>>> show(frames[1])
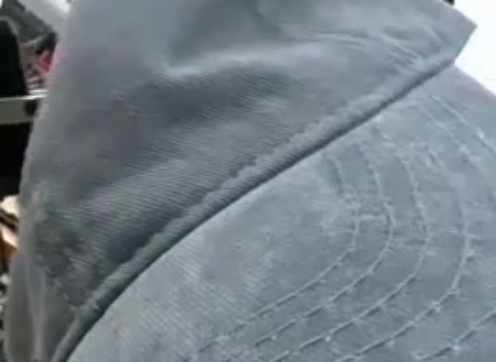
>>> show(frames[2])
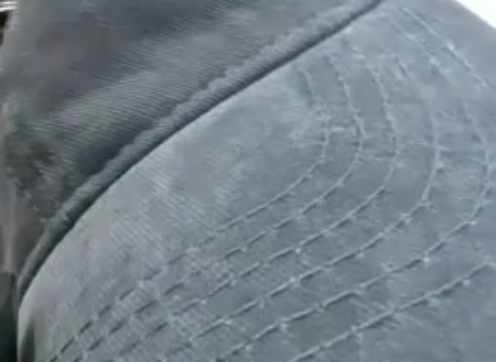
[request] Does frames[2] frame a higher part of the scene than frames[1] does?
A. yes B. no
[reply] B. no
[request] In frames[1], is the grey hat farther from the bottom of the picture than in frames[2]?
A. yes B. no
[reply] B. no
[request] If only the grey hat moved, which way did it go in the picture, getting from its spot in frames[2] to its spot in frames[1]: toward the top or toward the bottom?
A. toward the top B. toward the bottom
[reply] B. toward the bottom
